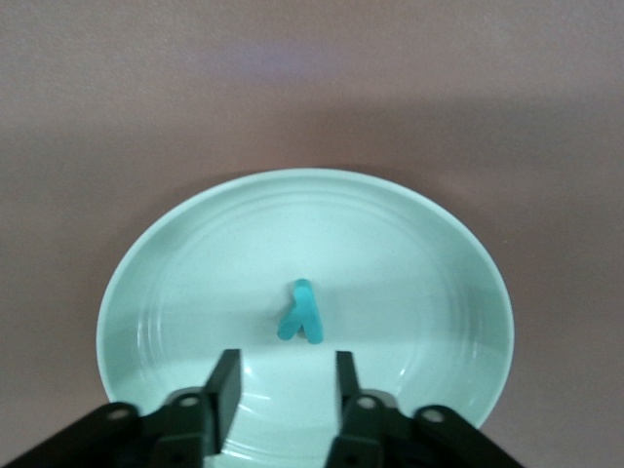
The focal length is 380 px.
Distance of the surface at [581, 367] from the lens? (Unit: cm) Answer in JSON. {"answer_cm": 22.1}
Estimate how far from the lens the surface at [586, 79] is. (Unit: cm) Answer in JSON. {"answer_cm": 16.2}
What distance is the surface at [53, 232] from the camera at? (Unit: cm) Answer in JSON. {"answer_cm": 17.9}
